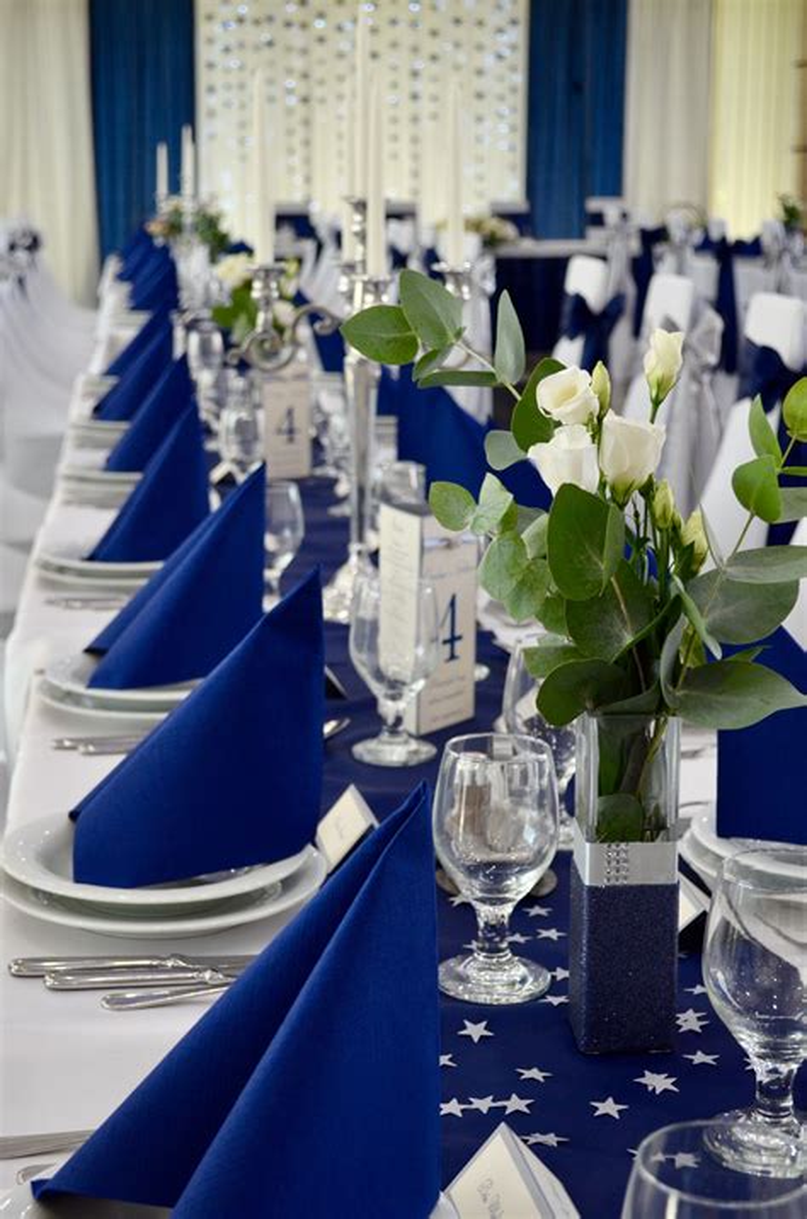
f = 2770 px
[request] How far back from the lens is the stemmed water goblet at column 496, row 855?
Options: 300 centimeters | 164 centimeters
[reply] 164 centimeters
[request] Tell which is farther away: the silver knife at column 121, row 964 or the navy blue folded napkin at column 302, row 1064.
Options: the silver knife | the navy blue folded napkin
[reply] the silver knife
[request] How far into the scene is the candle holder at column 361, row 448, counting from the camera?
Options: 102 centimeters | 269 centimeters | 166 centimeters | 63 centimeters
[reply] 269 centimeters
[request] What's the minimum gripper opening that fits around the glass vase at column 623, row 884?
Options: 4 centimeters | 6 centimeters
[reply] 6 centimeters
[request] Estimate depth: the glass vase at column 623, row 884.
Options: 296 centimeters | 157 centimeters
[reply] 157 centimeters
